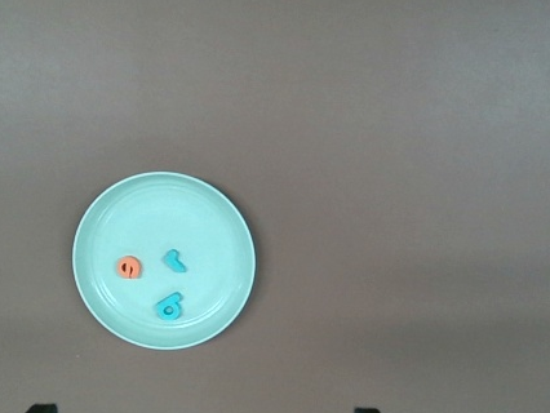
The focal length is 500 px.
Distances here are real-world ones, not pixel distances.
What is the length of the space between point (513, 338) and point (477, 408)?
0.308 ft

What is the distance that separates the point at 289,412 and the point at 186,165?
1.031ft

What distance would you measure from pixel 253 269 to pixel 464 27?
1.101 ft

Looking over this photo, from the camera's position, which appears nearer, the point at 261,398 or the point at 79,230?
the point at 79,230

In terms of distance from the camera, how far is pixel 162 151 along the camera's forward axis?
1.784 ft

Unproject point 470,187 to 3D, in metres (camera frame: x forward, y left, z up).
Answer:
(0.563, -0.213, 0.020)

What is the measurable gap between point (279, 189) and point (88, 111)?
0.734 ft

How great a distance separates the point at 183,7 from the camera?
52.7cm

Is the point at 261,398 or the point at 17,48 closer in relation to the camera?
the point at 17,48

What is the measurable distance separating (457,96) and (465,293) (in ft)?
0.717

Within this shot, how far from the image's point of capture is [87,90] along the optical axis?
0.533 metres

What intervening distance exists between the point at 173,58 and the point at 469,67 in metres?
0.313

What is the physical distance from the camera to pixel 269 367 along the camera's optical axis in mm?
577

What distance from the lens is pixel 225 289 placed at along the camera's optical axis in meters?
0.556

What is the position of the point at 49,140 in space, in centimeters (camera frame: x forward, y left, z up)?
(53.7, 24.7, 7.3)

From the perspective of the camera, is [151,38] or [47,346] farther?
[47,346]

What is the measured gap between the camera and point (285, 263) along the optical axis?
0.563m

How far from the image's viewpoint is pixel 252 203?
554mm

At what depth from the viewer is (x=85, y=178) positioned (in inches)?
21.41

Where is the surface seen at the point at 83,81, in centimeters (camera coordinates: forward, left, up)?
(53.1, 20.6, 13.4)

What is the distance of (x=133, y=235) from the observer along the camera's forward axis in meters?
0.549
